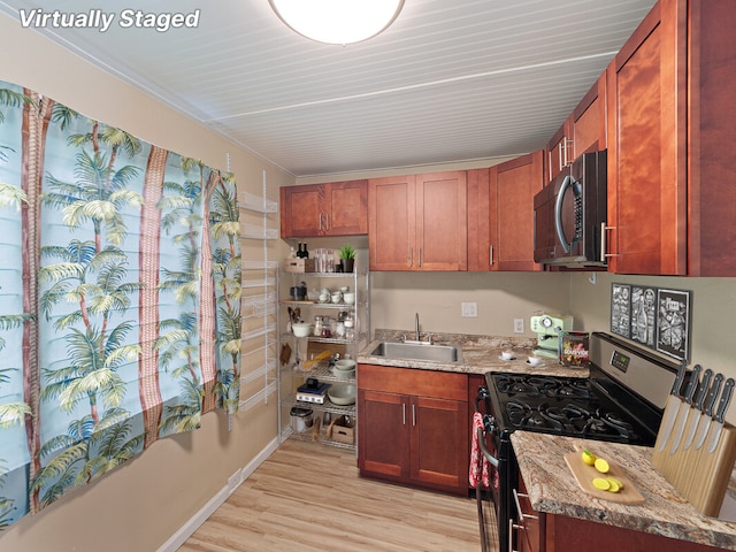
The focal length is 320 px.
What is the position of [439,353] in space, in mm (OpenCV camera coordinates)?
(599, 647, 2633)

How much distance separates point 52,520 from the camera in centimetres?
122

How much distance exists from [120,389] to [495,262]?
2.31 meters

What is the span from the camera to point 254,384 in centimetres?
246

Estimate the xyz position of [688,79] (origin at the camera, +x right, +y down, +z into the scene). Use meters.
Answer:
(0.80, -0.49, 0.79)

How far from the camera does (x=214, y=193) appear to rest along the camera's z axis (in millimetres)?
1948

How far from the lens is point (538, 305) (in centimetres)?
257

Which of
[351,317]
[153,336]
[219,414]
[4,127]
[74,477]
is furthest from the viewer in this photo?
[351,317]

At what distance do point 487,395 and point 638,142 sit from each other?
4.35 feet

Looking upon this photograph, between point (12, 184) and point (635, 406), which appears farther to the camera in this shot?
point (635, 406)

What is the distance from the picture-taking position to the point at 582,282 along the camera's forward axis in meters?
2.24

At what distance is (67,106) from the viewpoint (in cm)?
127

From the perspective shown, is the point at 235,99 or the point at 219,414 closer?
the point at 235,99

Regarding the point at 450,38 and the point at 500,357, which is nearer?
the point at 450,38

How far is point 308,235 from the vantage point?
2.78 m

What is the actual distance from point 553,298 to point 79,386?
294cm

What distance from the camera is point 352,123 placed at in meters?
1.98

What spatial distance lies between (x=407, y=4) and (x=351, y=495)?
269 cm

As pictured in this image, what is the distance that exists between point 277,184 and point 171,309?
1521mm

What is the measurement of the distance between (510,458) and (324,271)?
1894 millimetres

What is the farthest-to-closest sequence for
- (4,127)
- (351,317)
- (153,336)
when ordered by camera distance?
(351,317) → (153,336) → (4,127)

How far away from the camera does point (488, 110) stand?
1.82m

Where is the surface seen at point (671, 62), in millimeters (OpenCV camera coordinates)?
(790, -556, 824)
